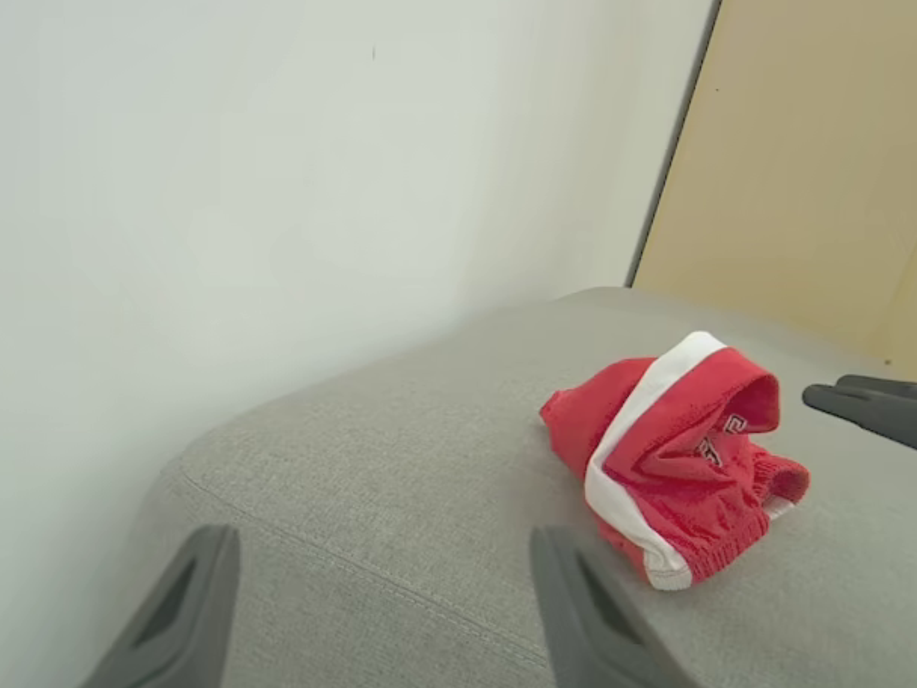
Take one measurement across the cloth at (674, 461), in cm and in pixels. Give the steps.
True span ≈ 10.9 cm
Edges: (589, 507), (777, 407)
Span in the image = √((777 - 589)² + (507 - 407)²) = 213 px
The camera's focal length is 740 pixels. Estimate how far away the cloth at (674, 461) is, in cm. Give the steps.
Distance from the camera = focal length × true span / span in the image = 740 × 10.9 / 213 = 37.9 cm
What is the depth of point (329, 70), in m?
0.595
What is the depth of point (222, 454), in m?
0.483
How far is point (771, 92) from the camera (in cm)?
155.4
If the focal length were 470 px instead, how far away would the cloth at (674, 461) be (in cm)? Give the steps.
Distance from the camera = focal length × true span / span in the image = 470 × 10.9 / 213 = 24.1 cm
